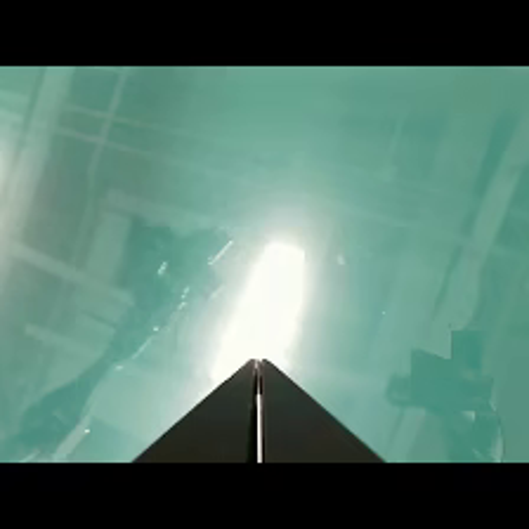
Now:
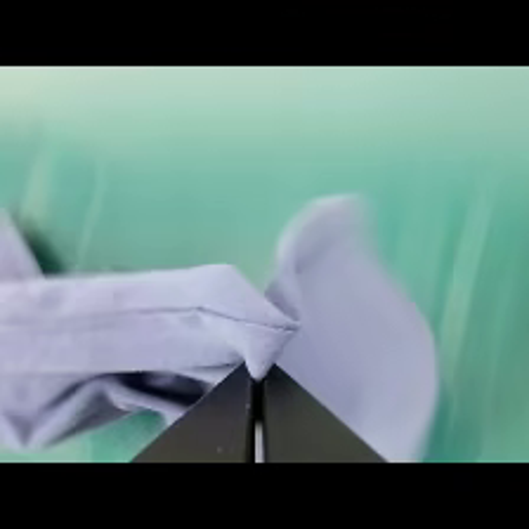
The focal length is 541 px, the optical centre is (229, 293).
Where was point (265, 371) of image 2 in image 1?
on the gripper
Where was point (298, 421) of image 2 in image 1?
on the gripper
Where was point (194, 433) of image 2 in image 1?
on the gripper
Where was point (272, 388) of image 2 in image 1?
on the gripper
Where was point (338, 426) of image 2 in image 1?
on the gripper
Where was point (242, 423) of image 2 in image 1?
on the gripper
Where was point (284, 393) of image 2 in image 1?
on the gripper
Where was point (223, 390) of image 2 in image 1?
on the gripper
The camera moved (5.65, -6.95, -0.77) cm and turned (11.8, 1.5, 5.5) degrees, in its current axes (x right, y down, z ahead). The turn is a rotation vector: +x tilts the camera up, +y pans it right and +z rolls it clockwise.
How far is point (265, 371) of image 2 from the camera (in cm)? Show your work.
In image 1: it moves with the camera, so can't triangulate
Depth by eye ≈ 15.5 cm
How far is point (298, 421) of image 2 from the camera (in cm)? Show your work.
In image 1: it moves with the camera, so can't triangulate
Depth by eye ≈ 12.0 cm
